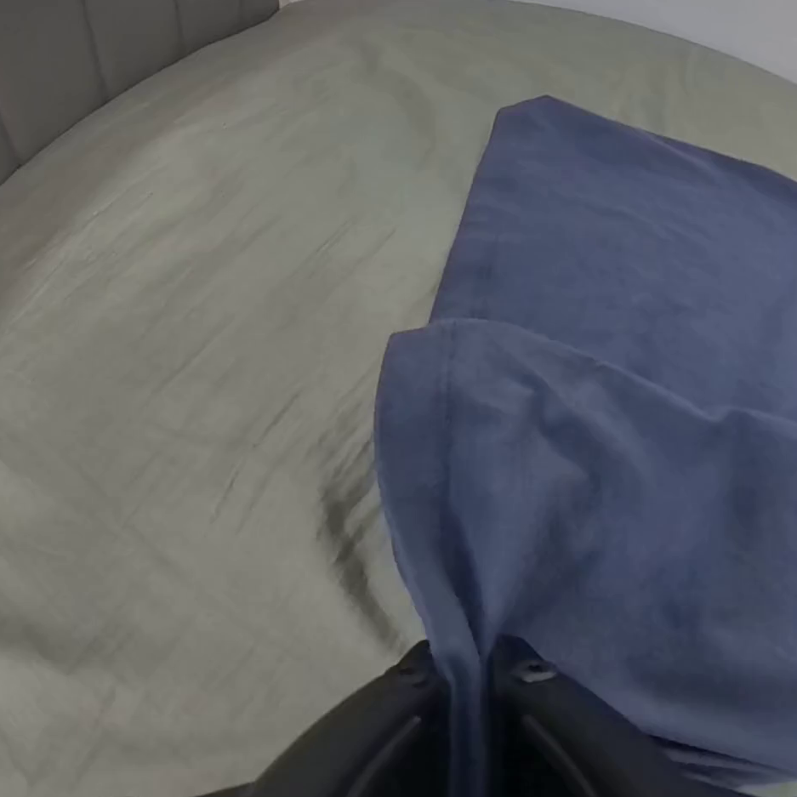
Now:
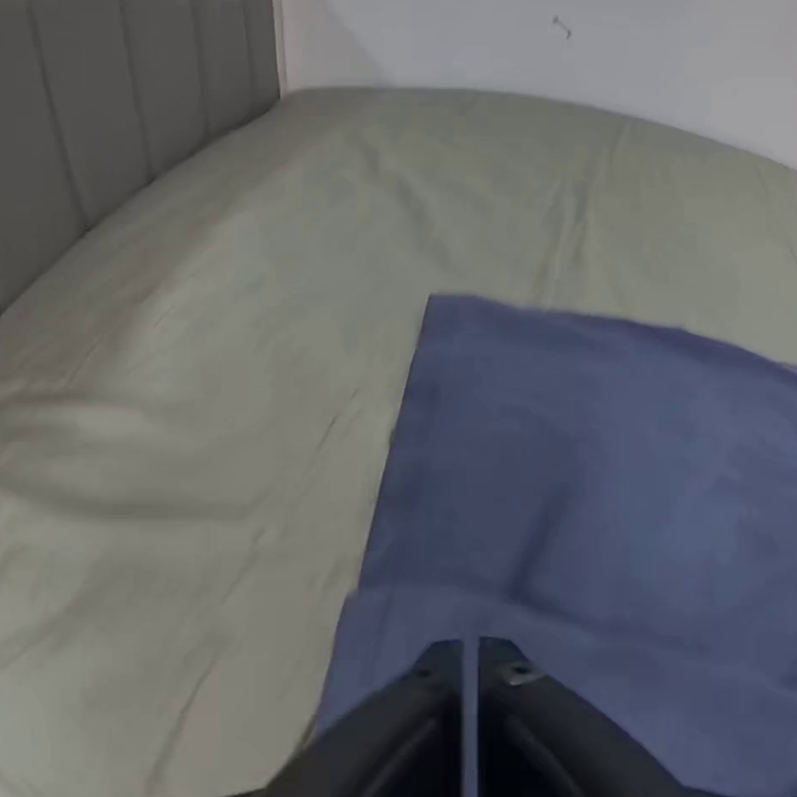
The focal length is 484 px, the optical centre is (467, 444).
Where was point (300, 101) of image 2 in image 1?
[302, 10]
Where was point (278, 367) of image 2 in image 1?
[159, 365]
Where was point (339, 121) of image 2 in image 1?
[339, 26]
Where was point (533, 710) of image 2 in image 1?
on the gripper
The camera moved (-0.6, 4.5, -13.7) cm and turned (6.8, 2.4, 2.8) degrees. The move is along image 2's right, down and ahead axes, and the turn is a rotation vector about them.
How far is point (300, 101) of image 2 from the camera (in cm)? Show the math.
Match in image 1: (302, 10)
Lens distortion: too large to triangulate
Depth by eye ≈ 76.0 cm
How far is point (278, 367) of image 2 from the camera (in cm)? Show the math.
Match in image 1: (159, 365)
Lens distortion: too large to triangulate
Depth by eye ≈ 29.9 cm
